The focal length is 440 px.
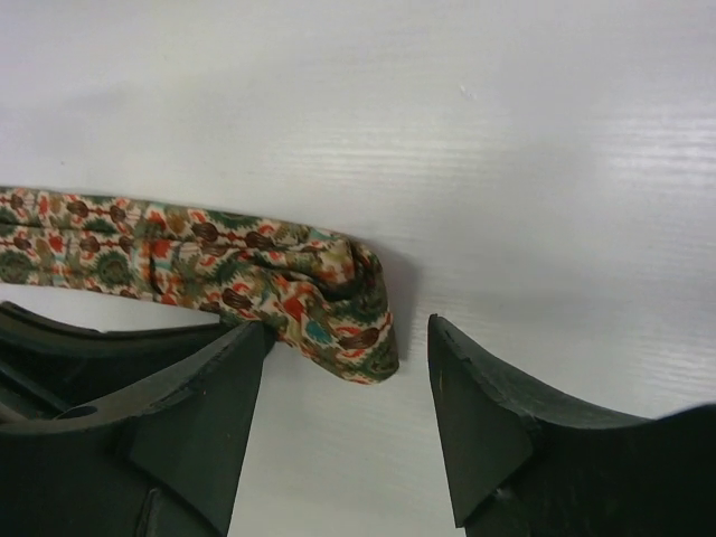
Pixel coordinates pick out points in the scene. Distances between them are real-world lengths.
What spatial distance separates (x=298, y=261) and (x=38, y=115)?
234 millimetres

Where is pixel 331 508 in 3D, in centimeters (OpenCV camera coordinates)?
(-1.6, 13.6, 25.2)

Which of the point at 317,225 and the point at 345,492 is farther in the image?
the point at 345,492

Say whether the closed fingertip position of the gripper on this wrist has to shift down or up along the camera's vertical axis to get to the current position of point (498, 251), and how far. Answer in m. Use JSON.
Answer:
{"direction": "up", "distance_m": 0.028}

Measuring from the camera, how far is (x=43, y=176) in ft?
0.987

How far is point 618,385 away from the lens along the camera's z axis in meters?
0.177

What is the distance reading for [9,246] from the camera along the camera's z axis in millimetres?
311

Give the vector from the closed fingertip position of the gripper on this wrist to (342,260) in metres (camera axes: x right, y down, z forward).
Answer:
(-0.002, -0.024, 0.045)

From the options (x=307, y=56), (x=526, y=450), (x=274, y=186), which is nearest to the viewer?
(x=526, y=450)

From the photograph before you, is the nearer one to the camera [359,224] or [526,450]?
[526,450]

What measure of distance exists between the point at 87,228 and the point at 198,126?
0.110 m

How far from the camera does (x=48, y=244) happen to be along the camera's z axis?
29.6cm

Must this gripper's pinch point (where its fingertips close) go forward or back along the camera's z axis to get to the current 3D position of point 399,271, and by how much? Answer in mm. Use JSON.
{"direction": "forward", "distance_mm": 59}

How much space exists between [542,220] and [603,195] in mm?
24

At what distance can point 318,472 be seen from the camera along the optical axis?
0.251 metres

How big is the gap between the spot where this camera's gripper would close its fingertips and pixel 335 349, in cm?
4.7

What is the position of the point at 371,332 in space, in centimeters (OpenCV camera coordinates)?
(0.5, 2.6, 19.2)

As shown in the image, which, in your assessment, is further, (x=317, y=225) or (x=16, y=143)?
(x=16, y=143)

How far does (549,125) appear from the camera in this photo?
17.0 centimetres

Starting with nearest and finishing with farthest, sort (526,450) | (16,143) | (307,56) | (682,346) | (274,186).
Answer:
(526,450) → (682,346) → (307,56) → (274,186) → (16,143)

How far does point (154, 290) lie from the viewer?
25.8cm

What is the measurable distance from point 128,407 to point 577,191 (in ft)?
0.543

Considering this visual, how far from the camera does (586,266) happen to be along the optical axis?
17.4 centimetres

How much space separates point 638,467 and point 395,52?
0.614 feet

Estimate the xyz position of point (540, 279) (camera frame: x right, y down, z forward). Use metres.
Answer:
(0.075, 0.003, 0.182)

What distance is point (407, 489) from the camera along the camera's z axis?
0.228 metres

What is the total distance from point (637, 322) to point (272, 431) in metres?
0.198
